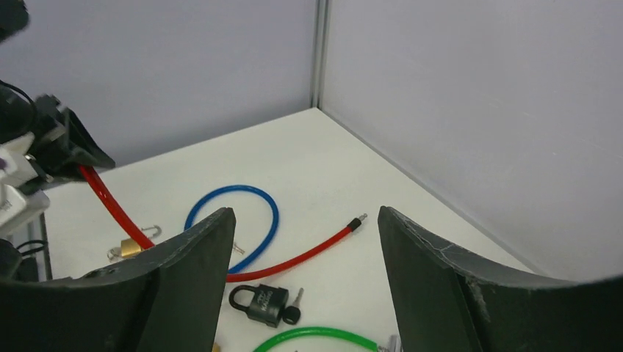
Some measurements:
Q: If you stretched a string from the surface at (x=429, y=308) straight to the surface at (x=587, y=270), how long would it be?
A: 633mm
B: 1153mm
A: A
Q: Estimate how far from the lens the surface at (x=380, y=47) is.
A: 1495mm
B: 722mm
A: B
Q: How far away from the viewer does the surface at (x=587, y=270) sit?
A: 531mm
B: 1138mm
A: A
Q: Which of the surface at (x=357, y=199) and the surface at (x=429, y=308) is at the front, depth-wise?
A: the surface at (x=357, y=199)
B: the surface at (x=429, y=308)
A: B
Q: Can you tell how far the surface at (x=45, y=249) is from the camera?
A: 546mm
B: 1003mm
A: A
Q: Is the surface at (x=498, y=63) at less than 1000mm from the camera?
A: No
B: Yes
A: B
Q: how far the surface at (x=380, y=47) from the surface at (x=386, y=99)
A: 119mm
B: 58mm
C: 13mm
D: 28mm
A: A
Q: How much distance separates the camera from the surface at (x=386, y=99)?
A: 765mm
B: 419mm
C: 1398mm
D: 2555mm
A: A
